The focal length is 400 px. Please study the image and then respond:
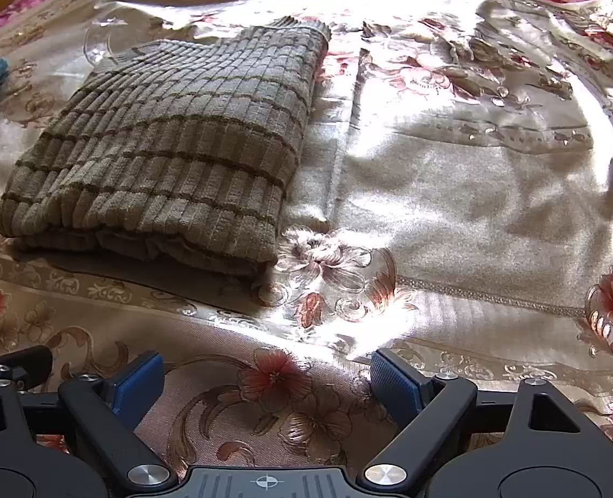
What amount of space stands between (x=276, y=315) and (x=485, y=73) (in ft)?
1.194

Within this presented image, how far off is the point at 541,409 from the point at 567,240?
0.216 meters

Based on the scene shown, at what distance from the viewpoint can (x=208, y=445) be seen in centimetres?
15.1

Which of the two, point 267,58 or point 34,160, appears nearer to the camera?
point 34,160

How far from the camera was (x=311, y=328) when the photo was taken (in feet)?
0.606

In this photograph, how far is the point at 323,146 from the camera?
0.284 m

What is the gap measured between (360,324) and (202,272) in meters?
0.088

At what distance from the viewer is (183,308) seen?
185 millimetres

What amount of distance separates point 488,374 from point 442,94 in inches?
10.98

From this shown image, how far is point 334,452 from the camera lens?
0.148 metres

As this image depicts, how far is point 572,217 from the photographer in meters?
0.256

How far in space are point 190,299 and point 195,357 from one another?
0.032 metres

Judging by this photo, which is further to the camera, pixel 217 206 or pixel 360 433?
pixel 217 206

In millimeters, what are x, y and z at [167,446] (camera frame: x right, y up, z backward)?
(-57, -83, -149)

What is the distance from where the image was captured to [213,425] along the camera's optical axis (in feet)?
0.512

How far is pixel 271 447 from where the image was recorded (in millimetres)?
150

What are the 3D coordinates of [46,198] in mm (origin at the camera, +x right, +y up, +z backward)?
(-153, 31, -203)

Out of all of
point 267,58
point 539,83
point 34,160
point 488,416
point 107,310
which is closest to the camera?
point 488,416

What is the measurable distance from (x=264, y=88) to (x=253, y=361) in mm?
171

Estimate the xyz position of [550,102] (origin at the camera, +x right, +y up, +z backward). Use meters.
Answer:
(0.263, 0.155, -0.355)

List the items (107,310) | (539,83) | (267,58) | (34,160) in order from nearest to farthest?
(107,310) → (34,160) → (267,58) → (539,83)

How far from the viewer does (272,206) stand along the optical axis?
21.2 centimetres

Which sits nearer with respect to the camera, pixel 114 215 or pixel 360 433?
pixel 360 433
